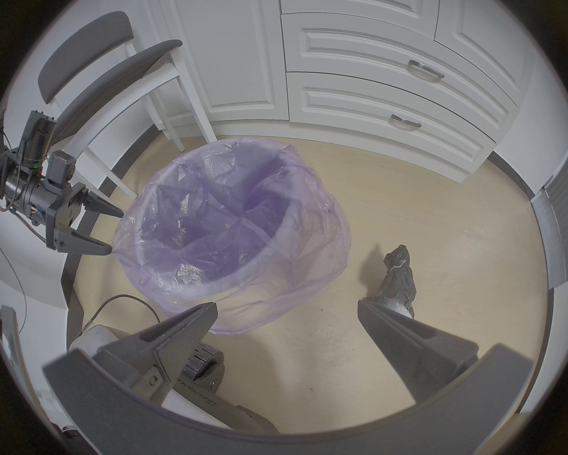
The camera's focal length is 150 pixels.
point 245,174 camera range = 215 millimeters
estimated depth of point 238,147 = 205 millimeters
distance camera to point 256,135 = 607 millimeters
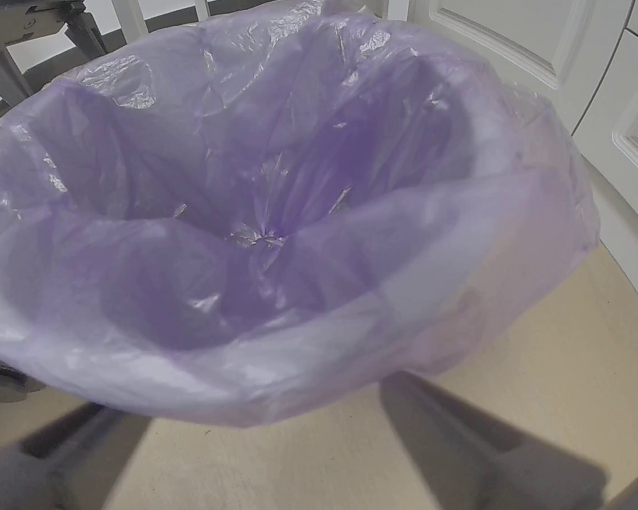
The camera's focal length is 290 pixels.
point 208,75 camera range = 164 millimeters
estimated depth of point 453,8 = 409 millimeters
distance camera to point 270,34 = 157 millimeters
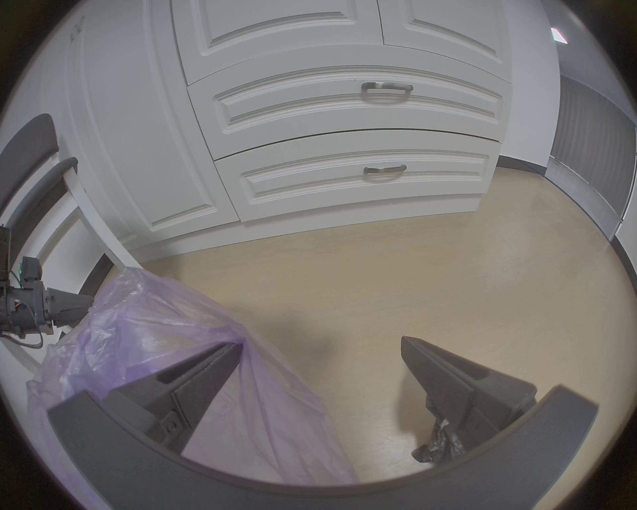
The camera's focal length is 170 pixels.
point 449,385 camera range = 47 millimeters
estimated depth of point 352,260 = 415 millimeters
distance camera to point 271,301 = 367 millimeters
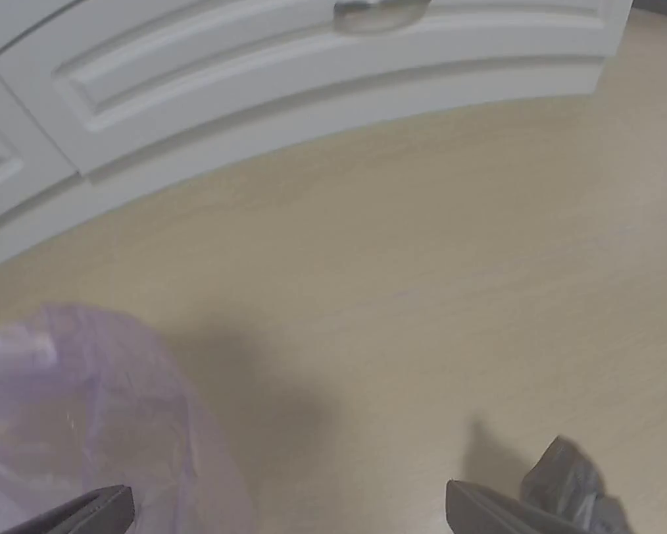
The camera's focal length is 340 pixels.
point 42,97 camera range = 269 millimeters
estimated depth of point 139,164 = 395 millimeters
distance camera to point 175,111 = 350 millimeters
